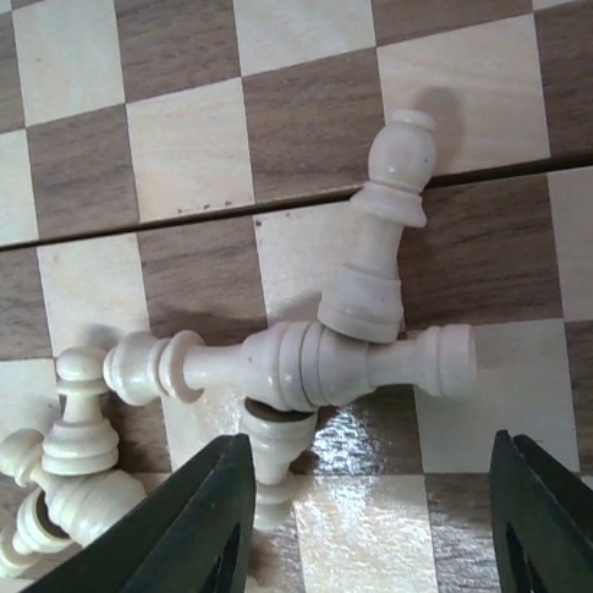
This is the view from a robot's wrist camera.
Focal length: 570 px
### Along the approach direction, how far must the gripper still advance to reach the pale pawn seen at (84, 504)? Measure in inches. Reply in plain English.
The axial distance from the jaws to the pale pawn seen at (84, 504) is 0.7 in.

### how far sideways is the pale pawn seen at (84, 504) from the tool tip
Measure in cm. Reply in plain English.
Measured sideways from the fingers, the position of the pale pawn seen at (84, 504) is 6.4 cm to the left.

